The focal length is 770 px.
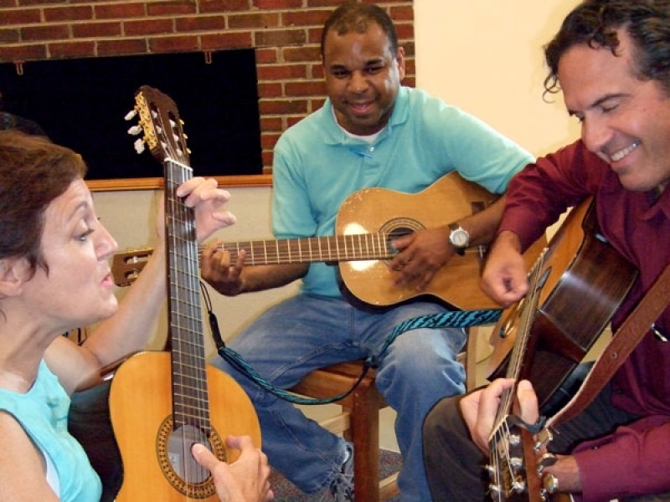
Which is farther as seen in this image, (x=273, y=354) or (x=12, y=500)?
(x=273, y=354)

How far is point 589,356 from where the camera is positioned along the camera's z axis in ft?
9.39

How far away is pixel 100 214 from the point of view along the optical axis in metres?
3.24

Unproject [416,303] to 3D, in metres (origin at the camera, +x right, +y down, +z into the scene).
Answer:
(0.21, 0.14, 2.00)

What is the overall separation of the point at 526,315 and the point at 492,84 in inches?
68.7

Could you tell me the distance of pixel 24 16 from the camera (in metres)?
3.12

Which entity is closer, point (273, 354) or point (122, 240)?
point (273, 354)

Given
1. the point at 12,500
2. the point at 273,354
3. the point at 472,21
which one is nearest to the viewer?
the point at 12,500

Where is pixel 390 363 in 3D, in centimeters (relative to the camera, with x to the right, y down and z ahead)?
(13, 26, 177)

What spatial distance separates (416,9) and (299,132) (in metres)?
1.10

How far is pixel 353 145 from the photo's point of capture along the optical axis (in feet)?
6.98

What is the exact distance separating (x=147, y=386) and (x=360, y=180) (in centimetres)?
97

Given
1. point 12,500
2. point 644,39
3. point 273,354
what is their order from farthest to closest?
point 273,354 → point 644,39 → point 12,500

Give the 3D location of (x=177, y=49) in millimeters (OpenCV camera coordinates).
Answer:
(-636, -811, 3088)

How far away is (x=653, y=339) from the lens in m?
1.32

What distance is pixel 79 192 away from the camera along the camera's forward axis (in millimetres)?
1191

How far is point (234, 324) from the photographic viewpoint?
3270 millimetres

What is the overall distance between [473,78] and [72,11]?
1.64 metres

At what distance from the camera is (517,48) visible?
3016mm

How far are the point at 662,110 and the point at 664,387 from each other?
48cm

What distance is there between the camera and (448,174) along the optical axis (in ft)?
6.95

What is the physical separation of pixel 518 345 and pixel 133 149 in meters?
2.16

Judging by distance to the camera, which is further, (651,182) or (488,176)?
(488,176)
